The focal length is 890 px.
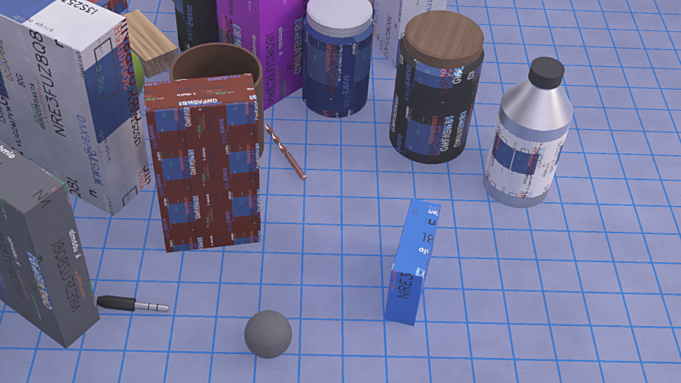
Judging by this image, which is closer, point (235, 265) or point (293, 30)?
point (235, 265)

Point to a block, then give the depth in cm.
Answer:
(150, 44), 99.0 cm

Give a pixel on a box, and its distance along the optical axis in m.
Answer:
[205, 160], 0.743 m

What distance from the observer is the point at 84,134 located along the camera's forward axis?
0.780m

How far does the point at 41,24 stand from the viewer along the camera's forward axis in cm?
72.4

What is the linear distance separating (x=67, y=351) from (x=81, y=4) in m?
0.289

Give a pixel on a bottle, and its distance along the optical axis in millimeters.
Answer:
(528,137), 812 millimeters

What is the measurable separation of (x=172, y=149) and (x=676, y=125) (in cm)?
56.3

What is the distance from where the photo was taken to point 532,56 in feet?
3.435

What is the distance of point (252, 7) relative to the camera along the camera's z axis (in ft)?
2.842

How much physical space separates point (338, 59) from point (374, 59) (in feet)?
0.473

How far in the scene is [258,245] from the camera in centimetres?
83.1

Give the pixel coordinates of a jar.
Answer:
[337, 56]

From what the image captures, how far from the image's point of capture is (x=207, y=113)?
0.706 metres

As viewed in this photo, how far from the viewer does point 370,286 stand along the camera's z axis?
0.806 meters

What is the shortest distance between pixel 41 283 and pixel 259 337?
17.5 cm

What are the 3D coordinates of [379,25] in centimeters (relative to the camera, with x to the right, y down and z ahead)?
(4.5, -19.0, 102.3)

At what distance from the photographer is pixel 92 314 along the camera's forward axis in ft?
2.471

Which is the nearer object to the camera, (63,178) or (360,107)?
(63,178)

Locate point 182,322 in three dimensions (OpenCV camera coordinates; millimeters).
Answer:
(-137, 113, 769)

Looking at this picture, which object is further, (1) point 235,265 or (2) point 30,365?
(1) point 235,265
